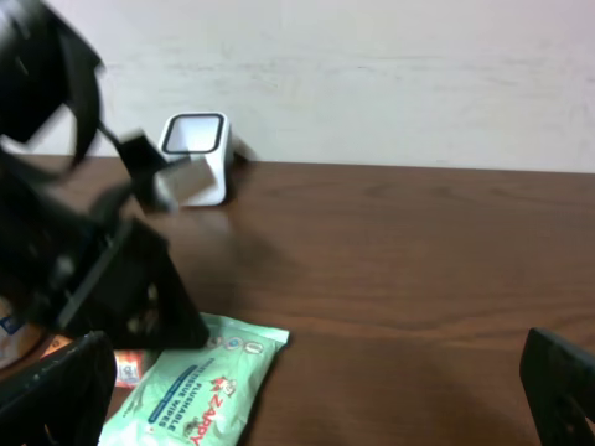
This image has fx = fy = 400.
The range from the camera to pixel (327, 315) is 34.2 cm.
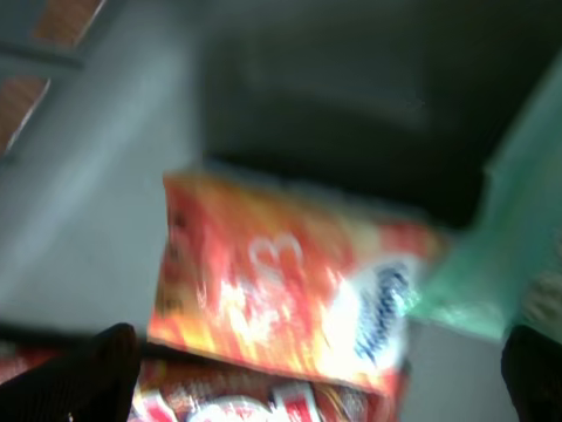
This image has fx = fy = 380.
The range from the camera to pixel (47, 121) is 12.1 cm.
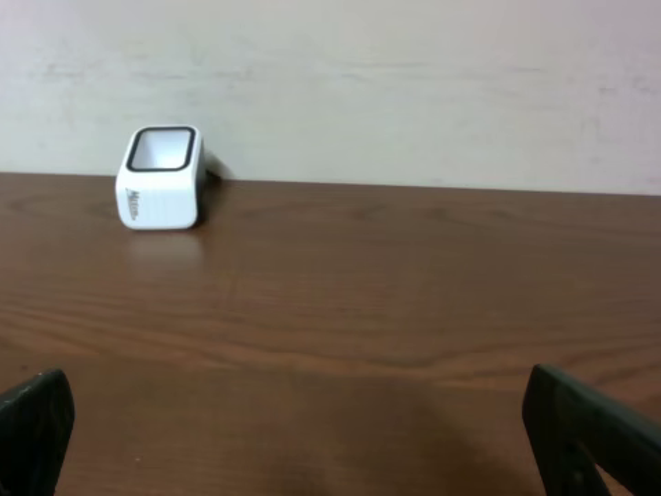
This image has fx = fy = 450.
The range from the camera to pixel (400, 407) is 30.2 cm.
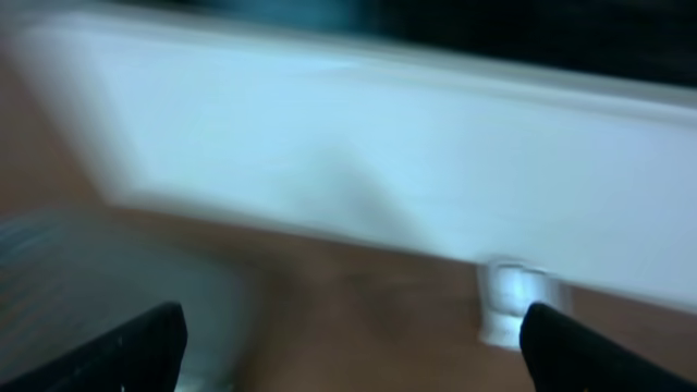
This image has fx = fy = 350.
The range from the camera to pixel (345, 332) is 58.2 cm.
